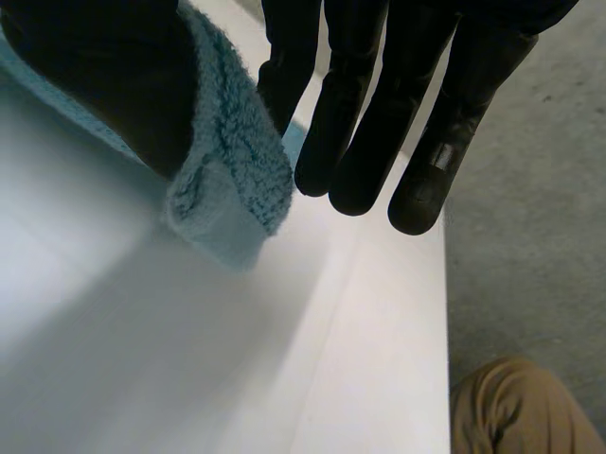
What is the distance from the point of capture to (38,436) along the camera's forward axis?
13.8 centimetres

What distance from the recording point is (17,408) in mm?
140

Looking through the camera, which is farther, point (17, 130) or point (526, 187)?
point (526, 187)

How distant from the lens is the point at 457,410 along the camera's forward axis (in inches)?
24.71

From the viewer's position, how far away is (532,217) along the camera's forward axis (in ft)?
2.14

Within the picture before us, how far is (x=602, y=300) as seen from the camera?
68.8 cm

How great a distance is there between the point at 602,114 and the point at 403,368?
518mm

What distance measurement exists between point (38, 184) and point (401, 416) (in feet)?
0.91

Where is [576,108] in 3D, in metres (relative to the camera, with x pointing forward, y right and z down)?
(0.552, 0.413, -0.173)

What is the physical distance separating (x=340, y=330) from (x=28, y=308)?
0.20m

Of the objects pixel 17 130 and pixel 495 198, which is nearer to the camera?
pixel 17 130

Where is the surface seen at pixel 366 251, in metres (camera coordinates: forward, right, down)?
(0.371, 0.067, 0.027)

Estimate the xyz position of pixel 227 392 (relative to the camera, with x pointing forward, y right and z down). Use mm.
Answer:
(195, -38, 88)

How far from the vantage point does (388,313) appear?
33.5 cm

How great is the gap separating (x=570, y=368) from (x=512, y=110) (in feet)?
1.90

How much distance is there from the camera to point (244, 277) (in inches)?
9.79

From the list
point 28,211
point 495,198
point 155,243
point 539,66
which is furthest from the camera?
point 495,198

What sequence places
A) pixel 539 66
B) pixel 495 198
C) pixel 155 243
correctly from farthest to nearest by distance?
pixel 495 198 → pixel 539 66 → pixel 155 243

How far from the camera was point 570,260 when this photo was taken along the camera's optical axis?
67.0cm

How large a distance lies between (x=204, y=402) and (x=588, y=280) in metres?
0.76

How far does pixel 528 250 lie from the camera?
0.68 meters

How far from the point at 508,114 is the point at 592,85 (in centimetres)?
10.9

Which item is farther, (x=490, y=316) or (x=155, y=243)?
(x=490, y=316)
